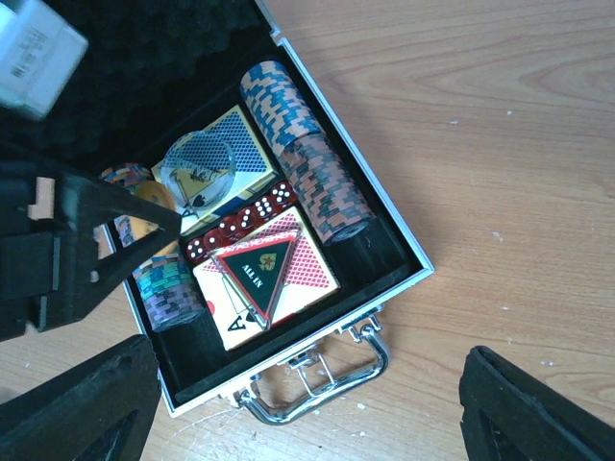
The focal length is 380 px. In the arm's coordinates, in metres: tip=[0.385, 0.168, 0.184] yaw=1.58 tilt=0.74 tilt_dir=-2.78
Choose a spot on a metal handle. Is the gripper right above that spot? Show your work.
Metal handle: at (317, 398)
Going straight down, the gripper lands at: (392, 324)
Offset right in the image ≈ -0.050 m
Offset up in the image ≈ -0.049 m
Image right, in the arm's axes = (cos(yaw), sin(yaw)) = (cos(1.58), sin(1.58)) = (-0.009, 1.000)
Image up, in the arm's axes = (-sin(yaw), cos(yaw)) = (-1.000, -0.009)
Move = offset right × image right + offset up × image up = -0.050 × (-0.009, 1.000) + (-0.049) × (-1.000, -0.009) = (0.049, -0.050) m
New position = tip + move = (0.385, 0.168) + (0.049, -0.050) = (0.434, 0.118) m
Length of the move = √(0.049² + (-0.050)²) = 0.070 m
Lined up (within 0.02 m)? 0.070 ≥ 0.02, so no
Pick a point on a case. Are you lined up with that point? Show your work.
Case: at (159, 74)
Going straight down, the gripper lands at: (392, 324)
Offset right in the image ≈ -0.151 m
Offset up in the image ≈ 0.179 m
Image right, in the arm's axes = (cos(yaw), sin(yaw)) = (cos(1.58), sin(1.58)) = (-0.009, 1.000)
Image up, in the arm's axes = (-sin(yaw), cos(yaw)) = (-1.000, -0.009)
Move = offset right × image right + offset up × image up = -0.151 × (-0.009, 1.000) + 0.179 × (-1.000, -0.009) = (-0.178, -0.153) m
New position = tip + move = (0.385, 0.168) + (-0.178, -0.153) = (0.207, 0.015) m
Length of the move = √((-0.178)² + (-0.153)²) = 0.235 m
Lined up (within 0.02 m)? 0.235 ≥ 0.02, so no
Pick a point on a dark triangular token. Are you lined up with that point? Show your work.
Dark triangular token: at (257, 268)
Going straight down, the gripper lands at: (392, 324)
Offset right in the image ≈ -0.085 m
Offset up in the image ≈ 0.038 m
Image right, in the arm's axes = (cos(yaw), sin(yaw)) = (cos(1.58), sin(1.58)) = (-0.009, 1.000)
Image up, in the arm's axes = (-sin(yaw), cos(yaw)) = (-1.000, -0.009)
Move = offset right × image right + offset up × image up = -0.085 × (-0.009, 1.000) + 0.038 × (-1.000, -0.009) = (-0.037, -0.085) m
New position = tip + move = (0.385, 0.168) + (-0.037, -0.085) = (0.348, 0.083) m
Length of the move = √((-0.037)² + (-0.085)²) = 0.093 m
Lined up (within 0.02 m)? 0.093 ≥ 0.02, so no
